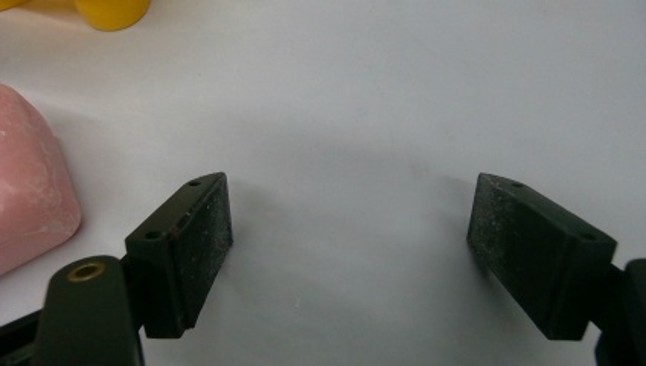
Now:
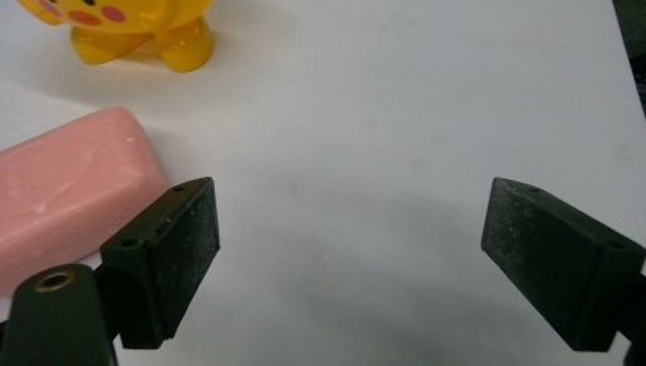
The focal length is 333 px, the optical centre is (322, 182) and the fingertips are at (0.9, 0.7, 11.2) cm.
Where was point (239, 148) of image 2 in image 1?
[180, 142]
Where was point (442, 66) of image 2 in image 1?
[446, 35]
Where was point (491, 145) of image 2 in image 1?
[508, 142]
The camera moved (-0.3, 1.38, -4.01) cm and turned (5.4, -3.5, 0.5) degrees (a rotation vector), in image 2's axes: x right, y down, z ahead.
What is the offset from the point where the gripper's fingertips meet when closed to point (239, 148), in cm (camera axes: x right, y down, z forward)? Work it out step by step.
Same point in image 1: (180, 142)
Lens distortion: small
Without the rotation = (180, 142) rotated by (-5.4, 3.5, -0.5) degrees = (204, 175)
Disparity in x = 204 - 239 = -35 px
Pixels from centre = 204 - 322 = -118 px
Depth = (focal length * move right - pixels from centre * move ahead) / disparity = (333 * (-0.3) - (-118) * (-4.01)) / (-35) = (-99.9 - 473.18) / (-35) = -573.08 / (-35) = 16.4 cm
Right of the camera = (x - centre x) * depth / focal length = (239 - 322) * 16.4 / 333 = -4.1 cm
Down from the camera = (y - centre y) * depth / focal length = (148 - 182) * 16.4 / 333 = -1.7 cm
Offset = (right, down, depth) - fingertips = (-4.1, -1.7, 16.4) - (0.9, 0.7, 11.2) = (-5.0, -2.4, 5.2) cm
Between the fingers? no
